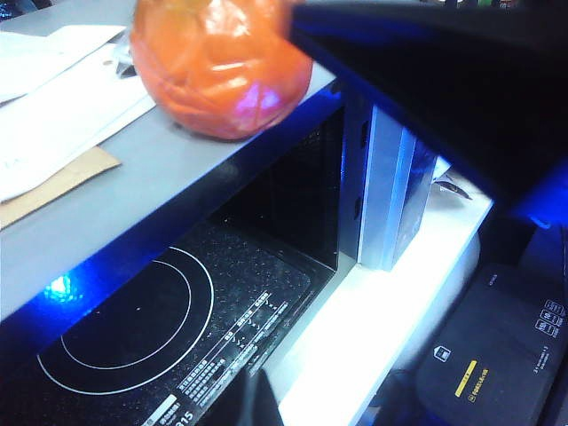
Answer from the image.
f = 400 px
Input: Along the gripper's forward direction, how far do the fingertips have left to the orange, in millimetres?
Output: 94 millimeters.
Input: Work out whether, in its camera frame, the gripper shifts up or down to point straight at the orange.
Output: Up.
Input: Relative to my gripper, is the orange on the left or the right?
Output: Left.
